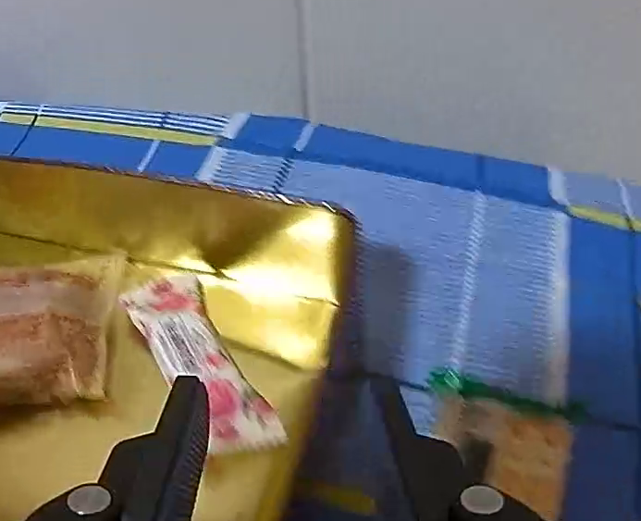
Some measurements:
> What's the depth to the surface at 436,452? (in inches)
3.6
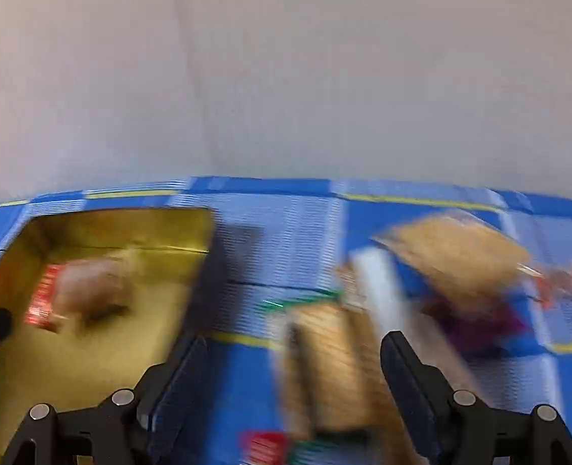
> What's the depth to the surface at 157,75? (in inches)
11.7
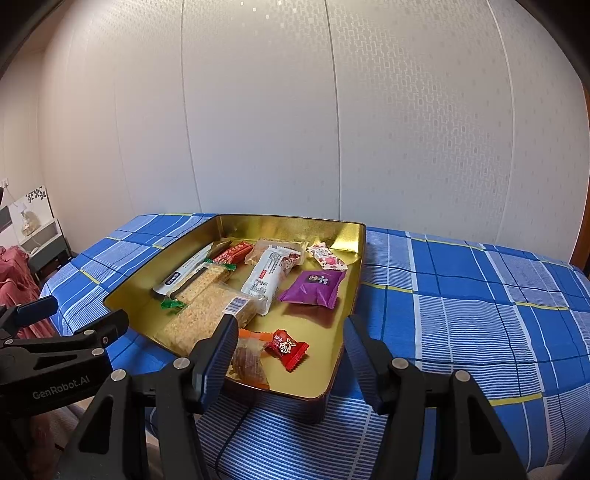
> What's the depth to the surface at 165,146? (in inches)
21.5
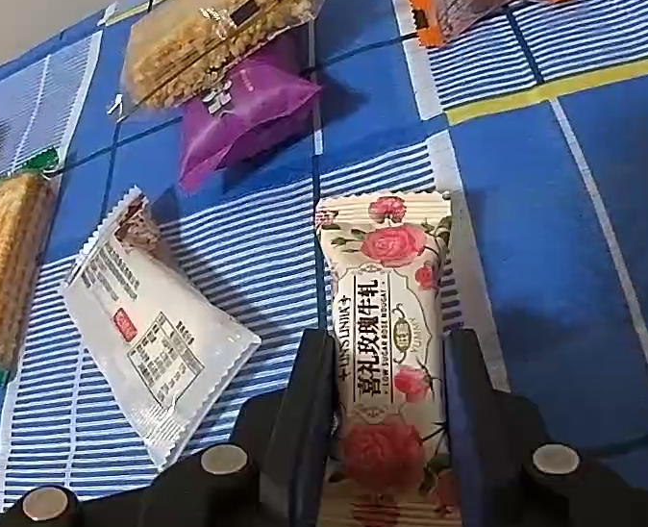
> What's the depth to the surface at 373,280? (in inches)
4.9
